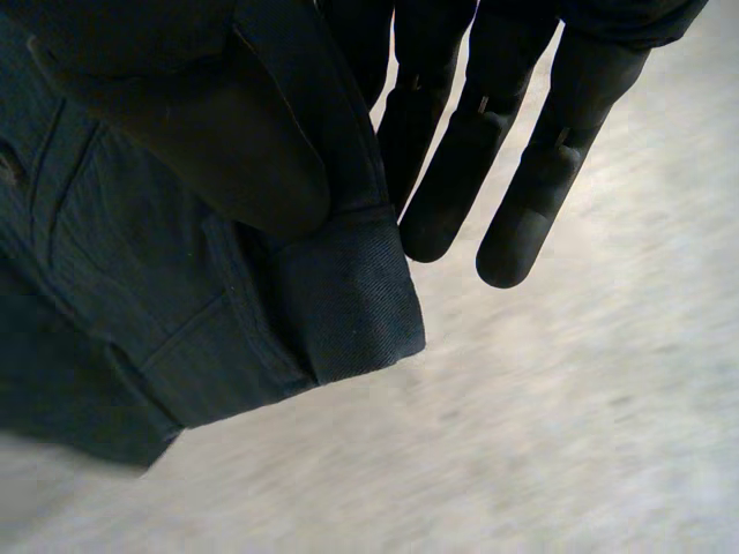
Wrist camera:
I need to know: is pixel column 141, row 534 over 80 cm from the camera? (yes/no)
no
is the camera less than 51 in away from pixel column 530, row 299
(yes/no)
yes
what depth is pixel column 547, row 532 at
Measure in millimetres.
roughly 556 mm
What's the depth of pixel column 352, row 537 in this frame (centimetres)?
roughly 48.8 cm
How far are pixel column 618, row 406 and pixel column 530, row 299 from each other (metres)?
roughly 0.195 m
